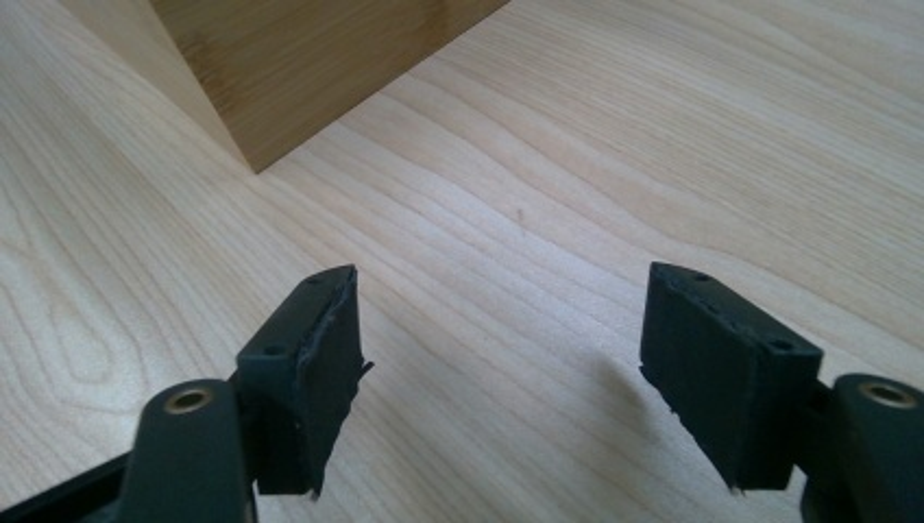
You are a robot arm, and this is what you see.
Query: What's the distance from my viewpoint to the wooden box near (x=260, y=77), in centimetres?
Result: 13.1
